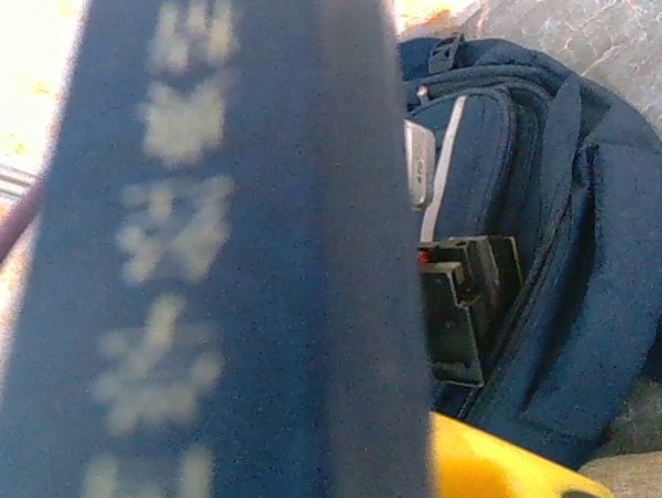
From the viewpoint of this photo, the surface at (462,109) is 396 mm away.
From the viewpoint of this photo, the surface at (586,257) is 291 mm away.
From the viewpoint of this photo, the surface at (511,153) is 343 mm away.
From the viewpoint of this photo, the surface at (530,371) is 296 mm away.
